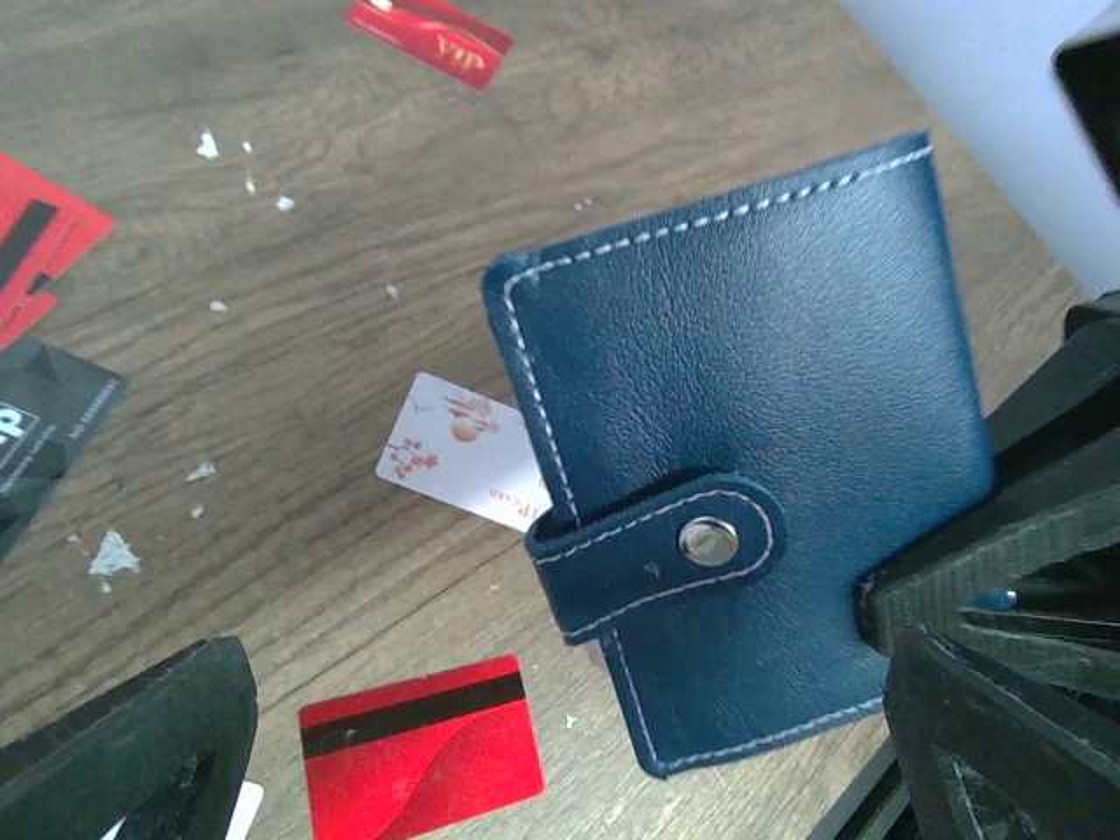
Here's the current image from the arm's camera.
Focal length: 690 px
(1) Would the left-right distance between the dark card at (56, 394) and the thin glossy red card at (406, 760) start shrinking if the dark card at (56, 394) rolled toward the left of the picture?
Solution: no
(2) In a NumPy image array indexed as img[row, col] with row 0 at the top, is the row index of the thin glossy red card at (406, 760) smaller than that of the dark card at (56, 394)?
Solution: no
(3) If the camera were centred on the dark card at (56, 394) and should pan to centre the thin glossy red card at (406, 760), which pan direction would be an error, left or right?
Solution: left
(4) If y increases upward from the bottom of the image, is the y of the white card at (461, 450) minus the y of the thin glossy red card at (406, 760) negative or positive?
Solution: positive
